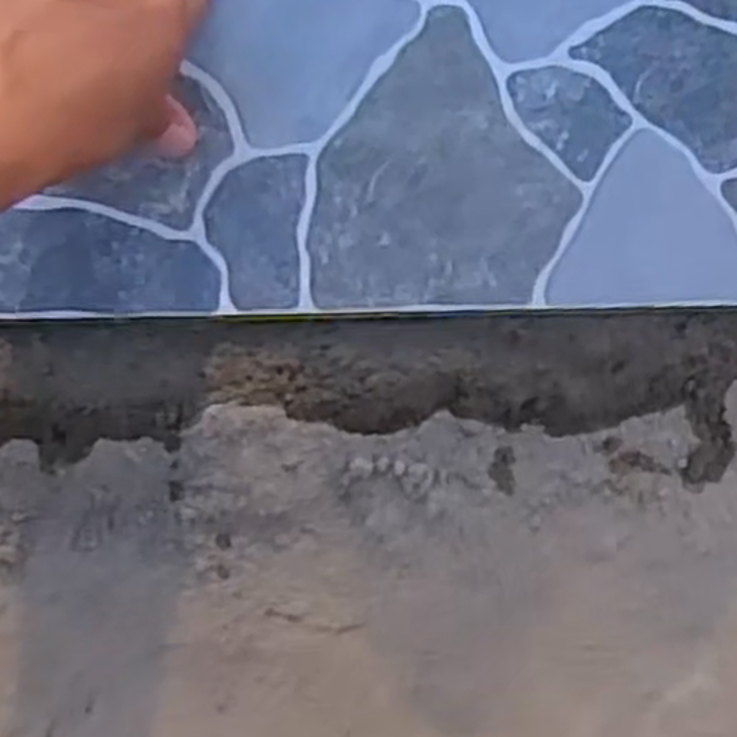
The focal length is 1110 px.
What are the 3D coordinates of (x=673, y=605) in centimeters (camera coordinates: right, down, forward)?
(14.9, 11.4, 53.6)

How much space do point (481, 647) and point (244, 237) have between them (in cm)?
22.1

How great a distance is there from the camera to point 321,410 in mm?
513

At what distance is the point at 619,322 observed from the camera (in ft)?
1.699

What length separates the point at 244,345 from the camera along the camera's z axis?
509 millimetres

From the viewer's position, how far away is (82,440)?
0.509 meters

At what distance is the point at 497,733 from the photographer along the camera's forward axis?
1.739ft

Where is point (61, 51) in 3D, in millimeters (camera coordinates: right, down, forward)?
(-106, -112, 392)

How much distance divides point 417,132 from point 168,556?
22.5 cm

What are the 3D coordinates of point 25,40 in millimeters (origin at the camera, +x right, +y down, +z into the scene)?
(-116, -113, 386)

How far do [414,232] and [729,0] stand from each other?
0.196 m

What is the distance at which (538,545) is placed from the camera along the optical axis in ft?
1.756

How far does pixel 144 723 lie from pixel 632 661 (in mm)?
227

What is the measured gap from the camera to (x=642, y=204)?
51.4 cm

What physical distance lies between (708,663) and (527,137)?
0.880 ft

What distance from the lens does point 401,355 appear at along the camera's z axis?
51.2cm

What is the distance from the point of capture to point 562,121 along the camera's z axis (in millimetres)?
513

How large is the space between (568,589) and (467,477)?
0.240ft
